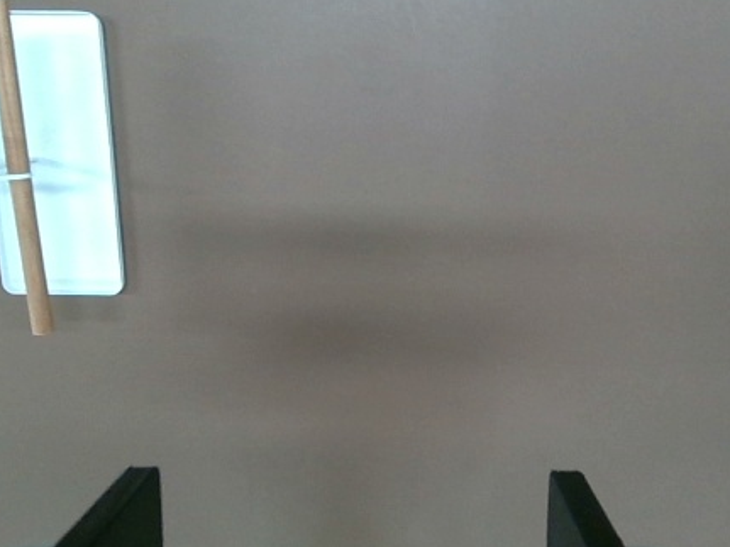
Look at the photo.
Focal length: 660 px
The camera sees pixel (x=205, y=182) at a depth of 56 centimetres.
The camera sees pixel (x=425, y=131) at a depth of 54 centimetres.
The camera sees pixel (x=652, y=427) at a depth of 61 centimetres.
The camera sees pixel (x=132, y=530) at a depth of 14 centimetres.
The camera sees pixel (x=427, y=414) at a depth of 62 centimetres.
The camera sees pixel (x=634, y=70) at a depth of 52 centimetres.
